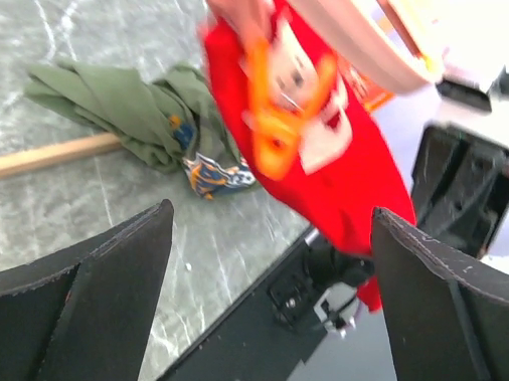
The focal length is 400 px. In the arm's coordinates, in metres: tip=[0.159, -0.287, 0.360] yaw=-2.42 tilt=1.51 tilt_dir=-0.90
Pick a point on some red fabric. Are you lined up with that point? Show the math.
Red fabric: at (336, 197)
Going straight down, the gripper lands at: (49, 343)
Gap right in the image ≈ 0.057 m
Gap up in the image ≈ 0.038 m
Image right, in the arm's axes = (cos(yaw), sin(yaw)) = (cos(-2.42), sin(-2.42)) = (-0.751, -0.661)
Image up, in the arm's axes = (-sin(yaw), cos(yaw)) = (0.661, -0.751)
Move = gap right × image right + gap up × image up = 0.057 × (-0.751, -0.661) + 0.038 × (0.661, -0.751) = (-0.018, -0.066) m
New position = tip + move = (0.159, -0.287) + (-0.018, -0.066) = (0.141, -0.353) m
Length of the move = √((-0.018)² + (-0.066)²) = 0.068 m
Lined up (within 0.02 m)? 0.068 ≥ 0.02, so no
